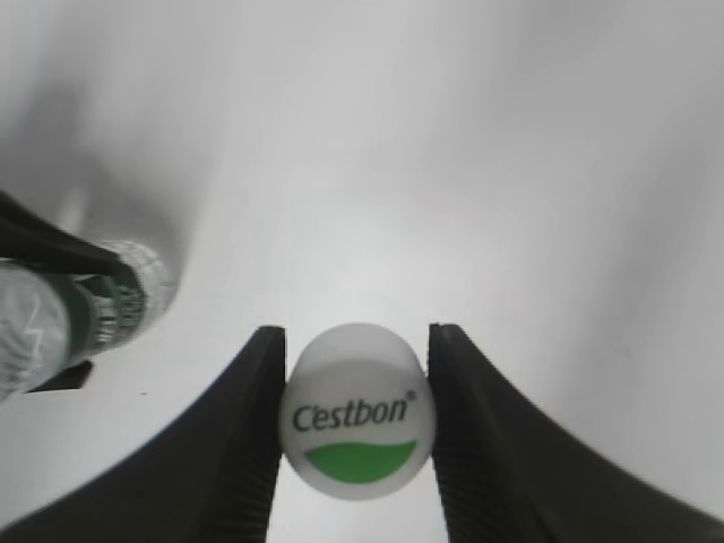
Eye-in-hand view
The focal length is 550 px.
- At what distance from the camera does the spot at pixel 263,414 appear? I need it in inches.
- Approx. 3.6 inches.
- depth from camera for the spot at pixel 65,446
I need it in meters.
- Approx. 0.334 meters.
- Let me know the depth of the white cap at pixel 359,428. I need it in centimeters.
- Approx. 10.2 centimeters.
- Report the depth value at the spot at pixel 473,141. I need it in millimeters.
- Approx. 272 millimeters.
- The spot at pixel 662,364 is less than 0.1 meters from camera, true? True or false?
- False.
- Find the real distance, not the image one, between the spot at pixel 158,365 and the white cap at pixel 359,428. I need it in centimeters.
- Approx. 24.6 centimeters.
